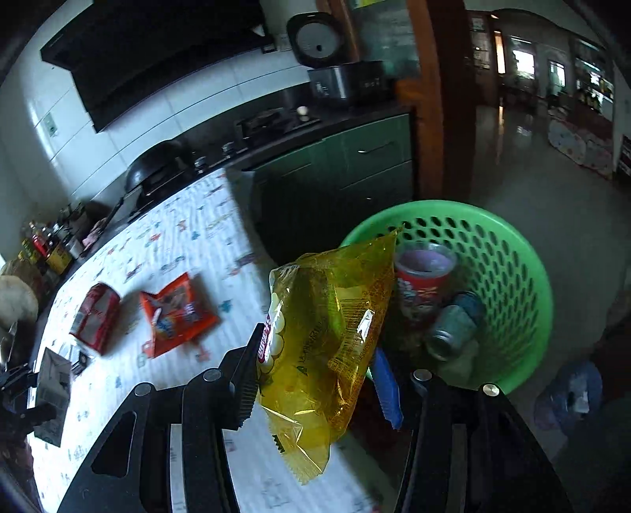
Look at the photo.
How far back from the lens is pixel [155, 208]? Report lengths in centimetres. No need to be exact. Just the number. 56
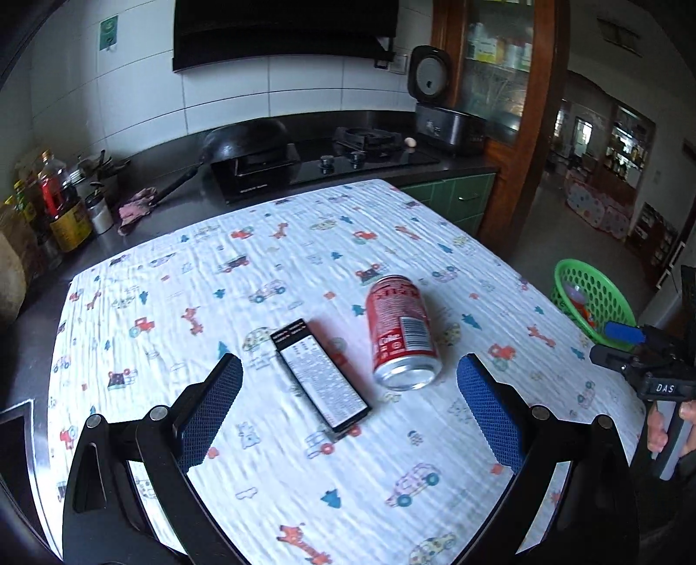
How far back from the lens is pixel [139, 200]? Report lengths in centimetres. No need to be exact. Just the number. 54
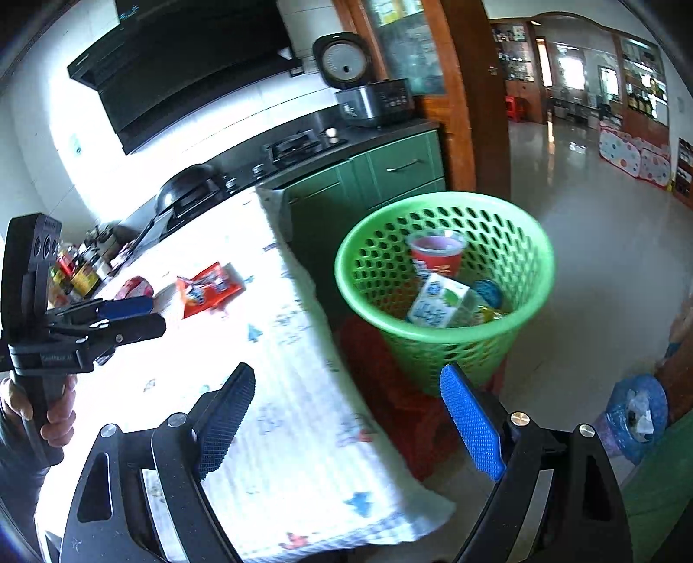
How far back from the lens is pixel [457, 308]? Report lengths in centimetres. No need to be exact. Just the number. 31
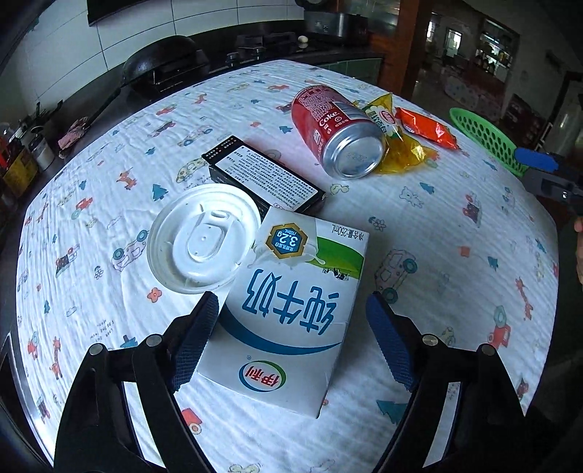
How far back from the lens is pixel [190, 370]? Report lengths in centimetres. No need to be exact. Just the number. 7
